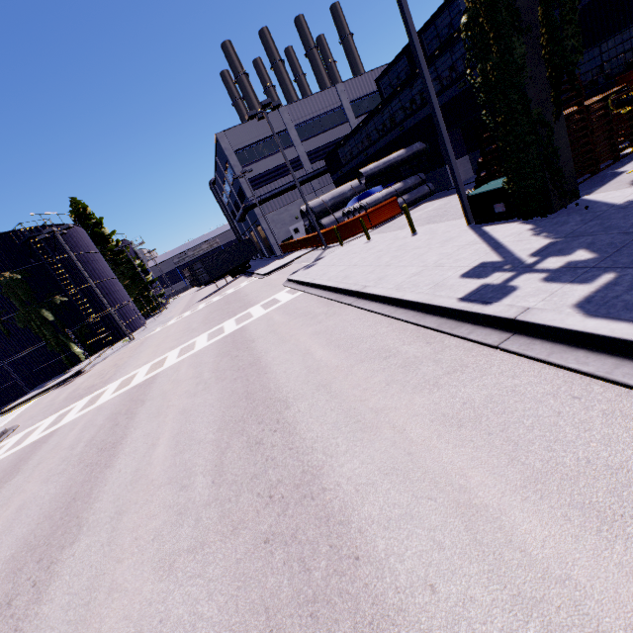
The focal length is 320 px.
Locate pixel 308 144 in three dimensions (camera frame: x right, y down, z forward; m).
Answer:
(-1.04, -21.16, 39.03)

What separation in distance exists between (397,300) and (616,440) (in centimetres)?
485

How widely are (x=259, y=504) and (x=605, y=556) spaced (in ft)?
10.4

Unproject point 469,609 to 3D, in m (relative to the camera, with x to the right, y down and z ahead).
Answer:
(1.02, 1.96, 2.12)

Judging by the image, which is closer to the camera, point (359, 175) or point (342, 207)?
point (359, 175)

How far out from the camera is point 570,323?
12.4 feet

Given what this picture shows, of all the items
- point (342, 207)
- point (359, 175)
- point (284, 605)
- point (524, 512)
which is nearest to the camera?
point (524, 512)

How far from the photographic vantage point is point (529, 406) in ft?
11.0

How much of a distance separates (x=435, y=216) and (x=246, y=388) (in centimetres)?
1281

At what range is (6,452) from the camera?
11.8 m

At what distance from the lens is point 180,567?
138 inches

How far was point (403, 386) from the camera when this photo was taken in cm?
463

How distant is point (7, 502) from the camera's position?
7.38 meters

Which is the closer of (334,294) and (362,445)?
(362,445)

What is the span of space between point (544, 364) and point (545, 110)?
21.6 feet

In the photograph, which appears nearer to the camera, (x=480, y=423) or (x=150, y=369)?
(x=480, y=423)

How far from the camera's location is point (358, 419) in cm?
439

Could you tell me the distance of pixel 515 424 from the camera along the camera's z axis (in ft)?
10.6

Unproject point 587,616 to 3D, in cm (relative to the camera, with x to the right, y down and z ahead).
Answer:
(159, 176, 186)

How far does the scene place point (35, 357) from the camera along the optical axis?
86.8ft

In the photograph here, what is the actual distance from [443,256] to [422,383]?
508cm

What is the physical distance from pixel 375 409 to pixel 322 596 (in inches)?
87.6

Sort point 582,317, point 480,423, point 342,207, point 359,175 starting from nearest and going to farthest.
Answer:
1. point 480,423
2. point 582,317
3. point 359,175
4. point 342,207
